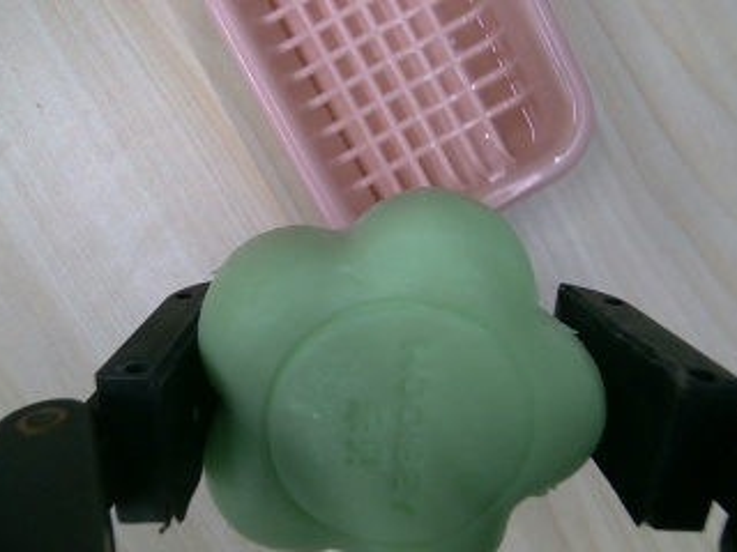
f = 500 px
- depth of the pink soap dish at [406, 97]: 6.3 inches
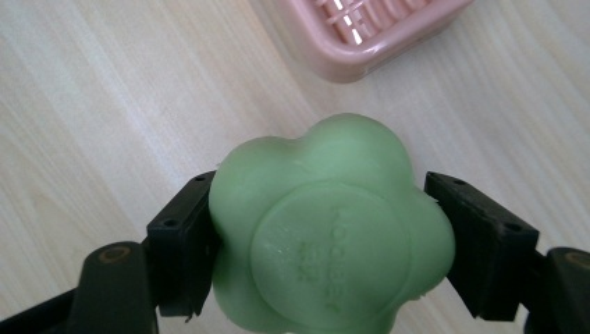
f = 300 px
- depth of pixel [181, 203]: 2.9 inches
